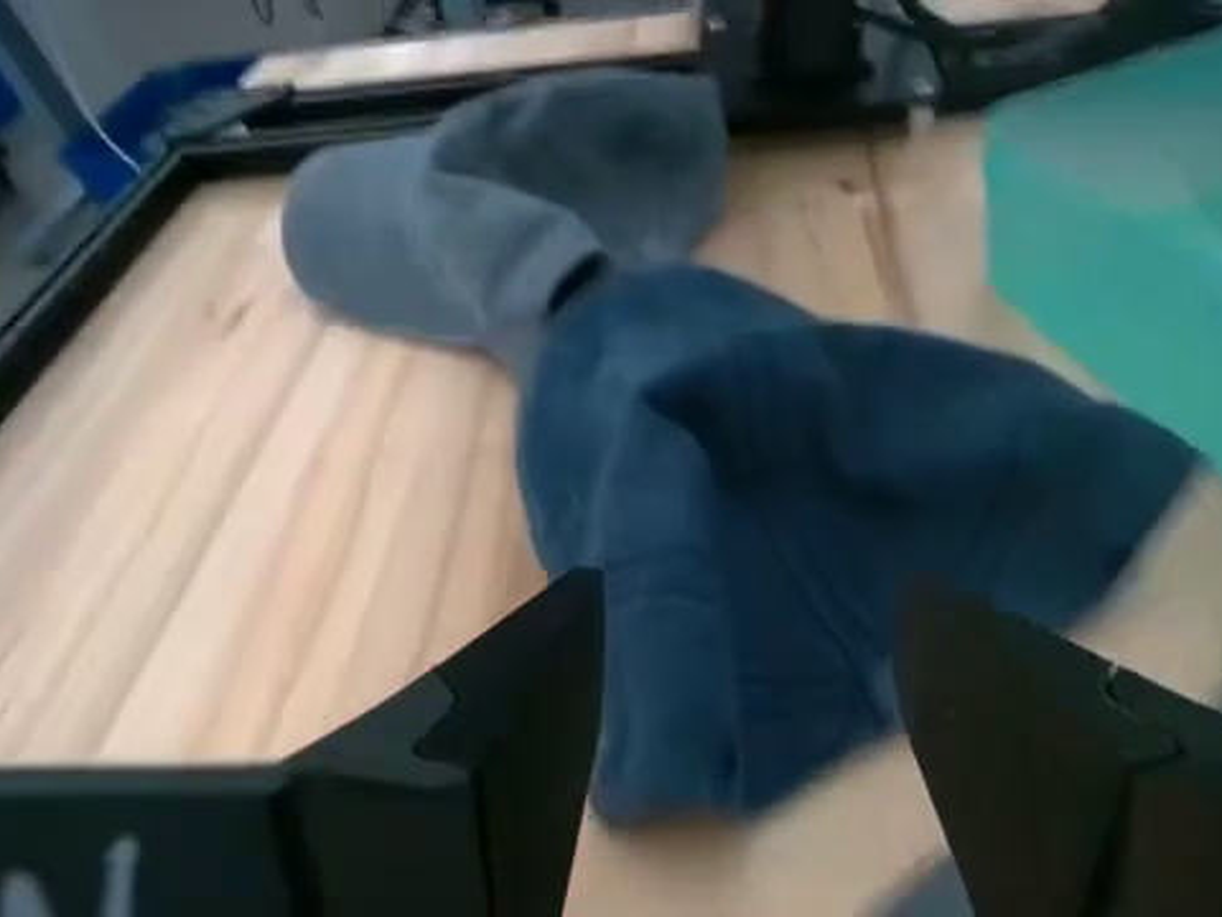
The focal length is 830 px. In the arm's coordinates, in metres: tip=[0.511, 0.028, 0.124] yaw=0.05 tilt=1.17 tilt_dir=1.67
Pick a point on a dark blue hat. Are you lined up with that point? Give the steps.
Dark blue hat: pixel (823, 510)
Spot straight below the gripper: below the picture
Offset right in the picture ≈ 0.022 m
Offset up in the picture ≈ 0.107 m
Picture right, in the arm's axes = (cos(yaw), sin(yaw)) = (cos(0.05), sin(0.05)) = (0.999, 0.050)
Picture up, in the arm's axes = (-sin(yaw), cos(yaw)) = (-0.050, 0.999)
Move = offset right × picture right + offset up × picture up = 0.022 × (0.999, 0.050) + 0.107 × (-0.050, 0.999) = (0.017, 0.108) m
Target = tip + move = (0.511, 0.028) + (0.017, 0.108) = (0.528, 0.136) m
Distance to move = √(0.017² + 0.108²) = 0.109 m
Lined up (within 0.02 m)? 0.109 ≥ 0.02, so no
